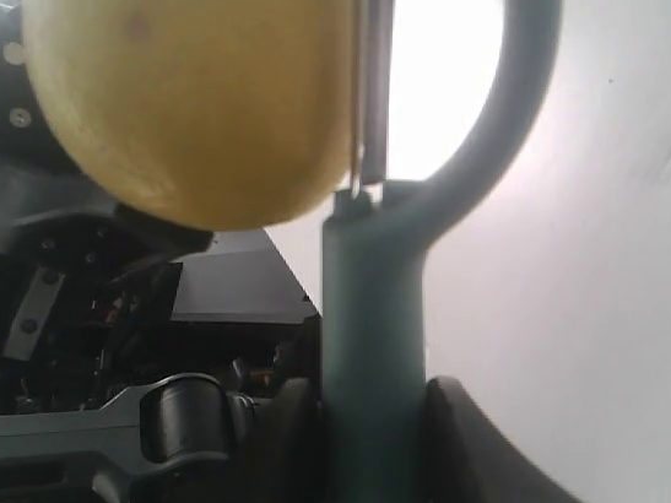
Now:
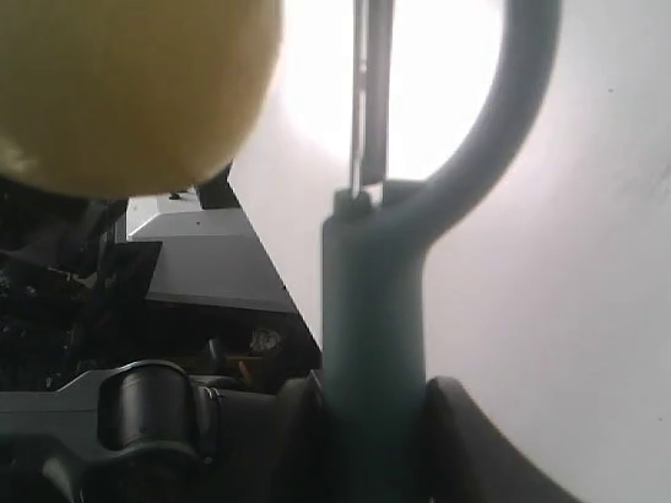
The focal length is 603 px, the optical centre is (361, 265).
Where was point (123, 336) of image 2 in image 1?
[151, 359]
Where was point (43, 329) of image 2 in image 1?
[74, 357]
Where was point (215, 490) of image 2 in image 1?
on the gripper
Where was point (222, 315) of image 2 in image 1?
[246, 332]
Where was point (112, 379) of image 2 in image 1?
[151, 394]
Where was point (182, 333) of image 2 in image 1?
[208, 351]
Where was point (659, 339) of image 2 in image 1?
out of view
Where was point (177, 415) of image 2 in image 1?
[214, 425]
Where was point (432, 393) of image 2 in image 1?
on the gripper
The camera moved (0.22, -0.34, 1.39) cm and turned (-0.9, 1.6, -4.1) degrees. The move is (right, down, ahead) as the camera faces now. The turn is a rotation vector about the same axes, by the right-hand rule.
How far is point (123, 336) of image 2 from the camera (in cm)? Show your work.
Match in image 1: (151, 359)
Lens distortion: small
With the camera's turn undone = (151, 359) rotated by (0.9, -1.6, 4.1) degrees = (126, 334)
Parallax in x = 126 − 123 = 3 px, too small to triangulate
Depth ≈ 162.4 cm
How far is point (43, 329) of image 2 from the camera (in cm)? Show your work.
Match in image 1: (74, 357)
Lens distortion: small
With the camera's turn undone = (74, 357) rotated by (0.9, -1.6, 4.1) degrees = (48, 327)
Parallax in x = 48 − 43 = 5 px, too small to triangulate
Depth ≈ 149.9 cm
